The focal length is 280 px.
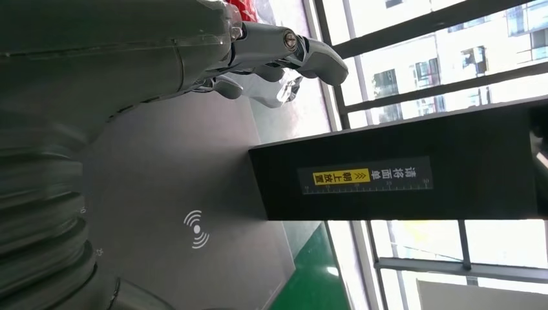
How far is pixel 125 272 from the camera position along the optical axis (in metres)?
0.29

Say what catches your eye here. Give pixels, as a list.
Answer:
- platform (168, 168)

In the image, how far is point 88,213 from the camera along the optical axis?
268 millimetres
